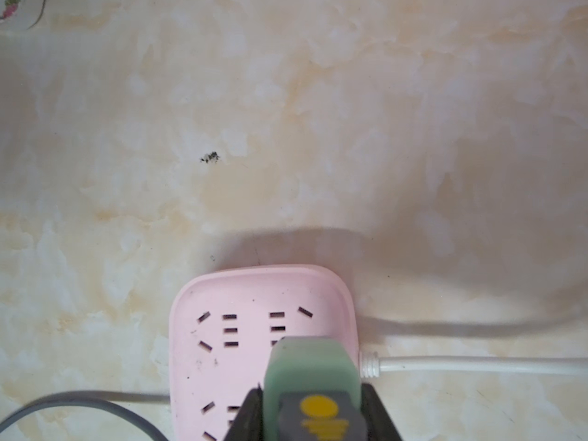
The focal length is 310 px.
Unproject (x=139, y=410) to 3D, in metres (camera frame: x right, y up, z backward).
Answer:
(-0.096, -0.111, -0.199)

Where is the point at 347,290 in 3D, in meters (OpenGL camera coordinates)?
(0.028, -0.034, -0.159)

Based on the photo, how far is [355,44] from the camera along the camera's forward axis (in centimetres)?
18.1

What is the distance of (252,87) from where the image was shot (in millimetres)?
196

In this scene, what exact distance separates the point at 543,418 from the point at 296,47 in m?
0.23

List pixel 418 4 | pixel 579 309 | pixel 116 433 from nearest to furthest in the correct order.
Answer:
pixel 579 309 < pixel 418 4 < pixel 116 433

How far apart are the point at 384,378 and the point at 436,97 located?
14.6 cm

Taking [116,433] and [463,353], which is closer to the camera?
[463,353]

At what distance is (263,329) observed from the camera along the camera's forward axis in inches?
6.01

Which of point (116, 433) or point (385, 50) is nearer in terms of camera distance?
point (385, 50)

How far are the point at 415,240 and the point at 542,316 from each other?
0.232ft

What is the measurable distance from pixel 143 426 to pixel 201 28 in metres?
0.24

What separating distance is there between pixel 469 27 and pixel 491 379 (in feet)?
0.57

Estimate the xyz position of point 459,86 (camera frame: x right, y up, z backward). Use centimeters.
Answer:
(9.0, 6.8, -16.6)

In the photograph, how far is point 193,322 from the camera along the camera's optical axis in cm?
16.2

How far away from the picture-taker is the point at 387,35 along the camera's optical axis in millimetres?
177

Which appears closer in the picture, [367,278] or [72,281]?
[367,278]

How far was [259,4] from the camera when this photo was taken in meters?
0.20

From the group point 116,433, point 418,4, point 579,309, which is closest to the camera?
point 579,309

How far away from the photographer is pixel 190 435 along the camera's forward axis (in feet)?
0.52

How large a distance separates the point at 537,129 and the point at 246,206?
16.3 centimetres

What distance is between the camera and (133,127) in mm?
215

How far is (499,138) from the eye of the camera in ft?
0.52
